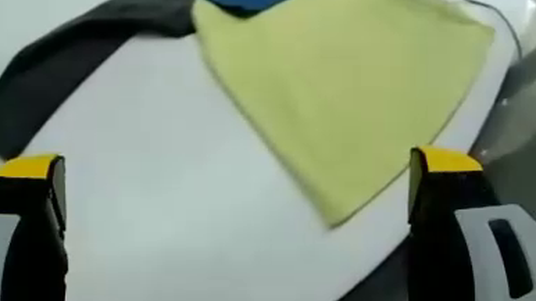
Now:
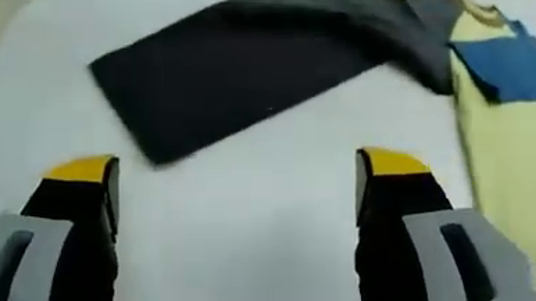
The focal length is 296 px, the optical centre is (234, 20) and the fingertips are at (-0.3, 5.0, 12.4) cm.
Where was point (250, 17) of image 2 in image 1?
[29, 55]
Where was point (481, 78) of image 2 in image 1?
[226, 4]
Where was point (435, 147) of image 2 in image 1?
[189, 82]
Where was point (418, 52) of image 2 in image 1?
[159, 16]
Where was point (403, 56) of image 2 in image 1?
[147, 25]
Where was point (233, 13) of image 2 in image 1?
[19, 58]
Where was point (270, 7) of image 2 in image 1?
[39, 42]
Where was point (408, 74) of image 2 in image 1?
[155, 35]
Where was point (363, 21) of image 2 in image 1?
[106, 17]
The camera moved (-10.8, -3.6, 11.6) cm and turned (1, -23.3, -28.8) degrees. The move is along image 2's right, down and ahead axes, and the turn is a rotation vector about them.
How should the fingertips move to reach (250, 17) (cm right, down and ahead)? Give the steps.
In image 1: (29, 55)
Lens distortion: too large to triangulate
Depth ≈ 23.2 cm
Right of the camera = (x - centre x) * depth / focal length = (250 - 234) * 23.2 / 296 = 1.3 cm
Down from the camera = (y - centre y) * depth / focal length = (17 - 20) * 23.2 / 296 = -0.2 cm
Offset = (right, down, depth) - fingertips = (1.3, -0.2, 23.2) - (-0.3, 5.0, 12.4) = (1.6, -5.2, 10.8) cm
Between the fingers? no
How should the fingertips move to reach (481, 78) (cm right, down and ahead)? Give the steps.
In image 1: (226, 4)
Lens distortion: too large to triangulate
Depth ≈ 20.9 cm
Right of the camera ≈ 24.1 cm
Down from the camera ≈ 5.7 cm
Offset = (right, down, depth) - fingertips = (24.1, 5.7, 20.9) - (-0.3, 5.0, 12.4) = (24.4, 0.7, 8.5) cm
Between the fingers? no
